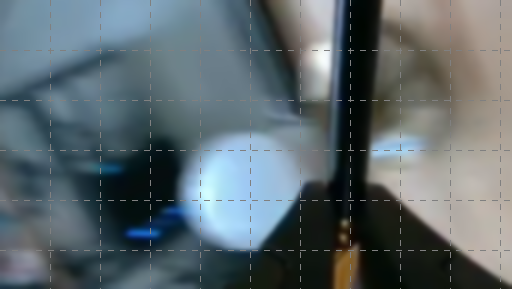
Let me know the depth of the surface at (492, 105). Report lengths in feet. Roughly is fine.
1 ft.
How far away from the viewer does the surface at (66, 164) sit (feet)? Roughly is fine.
10 ft.
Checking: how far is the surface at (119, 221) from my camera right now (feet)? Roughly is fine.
9 ft.
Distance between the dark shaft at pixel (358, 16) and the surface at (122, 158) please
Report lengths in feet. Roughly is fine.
9 ft.
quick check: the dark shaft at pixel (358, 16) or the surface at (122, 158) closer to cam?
The dark shaft at pixel (358, 16).
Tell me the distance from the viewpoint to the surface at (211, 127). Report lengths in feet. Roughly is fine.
8 ft.
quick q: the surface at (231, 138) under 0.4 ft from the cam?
No.
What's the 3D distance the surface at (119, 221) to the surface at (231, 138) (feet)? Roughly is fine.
9 ft.
